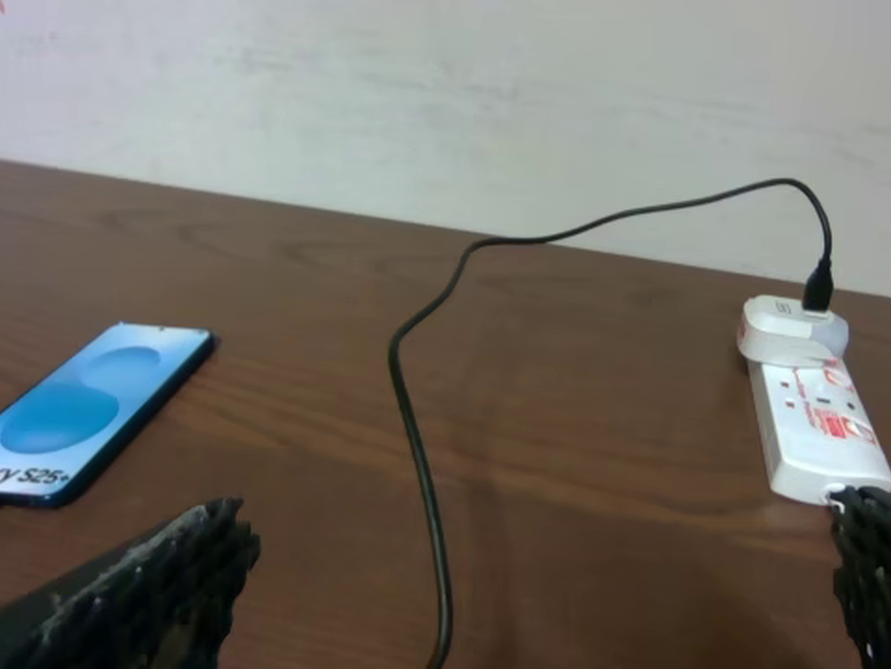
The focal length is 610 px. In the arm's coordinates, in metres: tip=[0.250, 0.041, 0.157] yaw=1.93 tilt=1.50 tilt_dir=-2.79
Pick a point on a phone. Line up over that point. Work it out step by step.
Phone: pixel (52, 439)
Where the gripper would land: below the picture
Error right in the picture ≈ -0.248 m
Error up in the picture ≈ 0.186 m
Picture right, in the arm's axes = (cos(yaw), sin(yaw)) = (cos(1.93), sin(1.93)) = (-0.352, 0.936)
Picture up, in the arm's axes = (-sin(yaw), cos(yaw)) = (-0.936, -0.352)
Move = error right · picture right + error up · picture up = -0.248 · (-0.352, 0.936) + 0.186 · (-0.936, -0.352) = (-0.087, -0.298) m
New position = tip + move = (0.250, 0.041) + (-0.087, -0.298) = (0.163, -0.257) m
Distance to move = √((-0.087)² + (-0.298)²) = 0.310 m
Lined up to begin with (within 0.02 m)? 0.310 ≥ 0.02, so no
